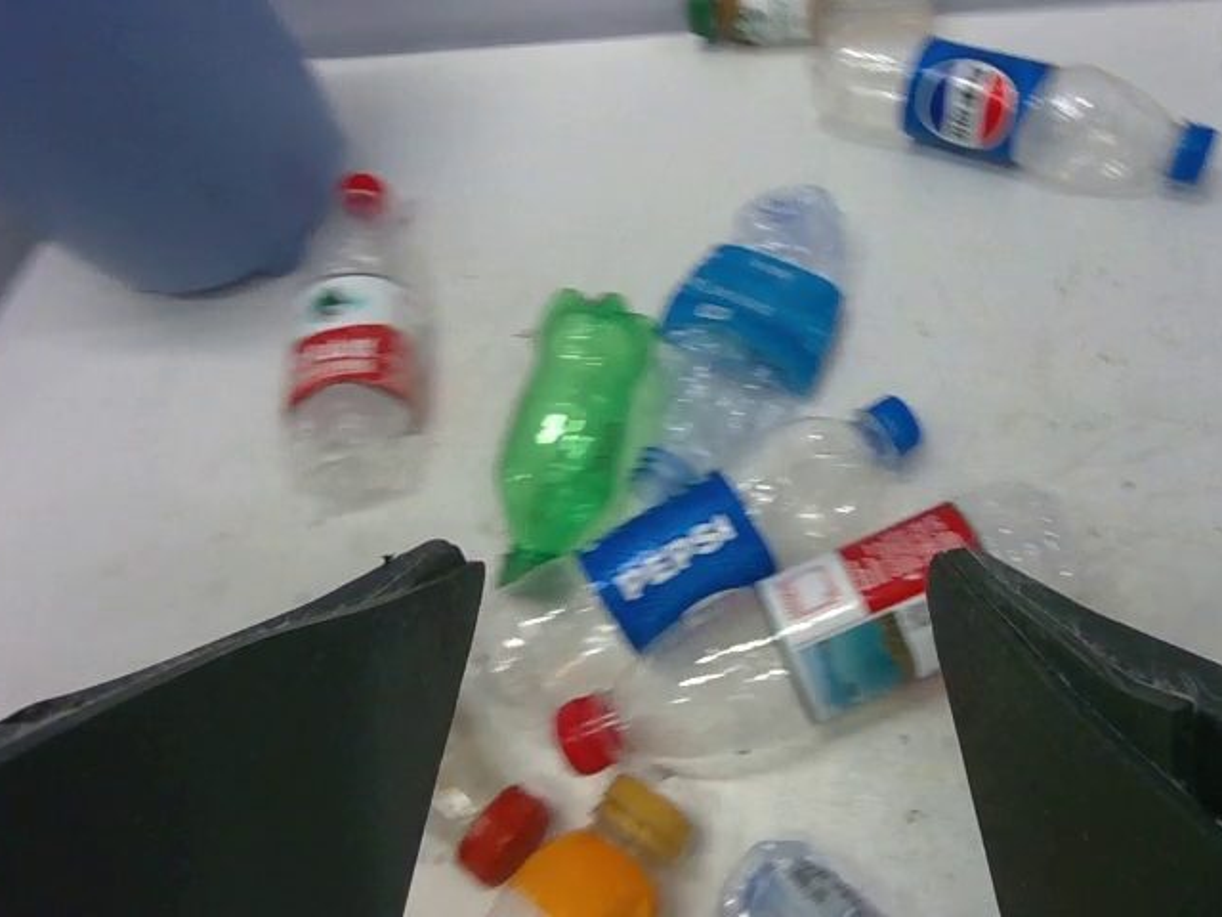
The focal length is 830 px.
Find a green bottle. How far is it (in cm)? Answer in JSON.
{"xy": [573, 440], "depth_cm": 41.0}
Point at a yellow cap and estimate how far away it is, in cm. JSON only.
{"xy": [636, 807], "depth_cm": 33.0}
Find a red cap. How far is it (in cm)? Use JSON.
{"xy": [506, 831], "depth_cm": 33.9}
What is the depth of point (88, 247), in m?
0.528
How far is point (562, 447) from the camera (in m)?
0.409
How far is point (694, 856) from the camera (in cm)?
35.4
